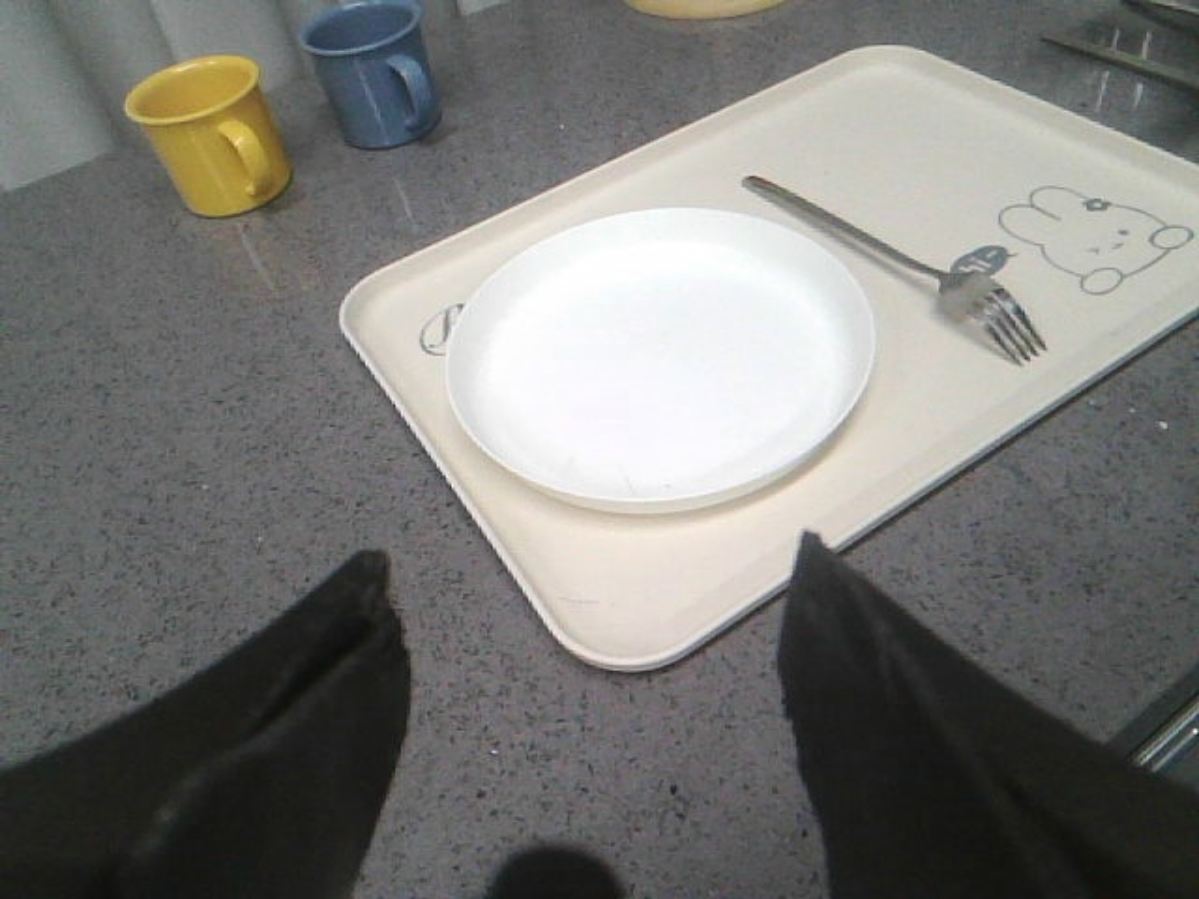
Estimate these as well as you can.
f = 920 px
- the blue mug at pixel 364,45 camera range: 0.58 m.
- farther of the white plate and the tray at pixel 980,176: The tray.
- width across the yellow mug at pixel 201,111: 0.06 m.
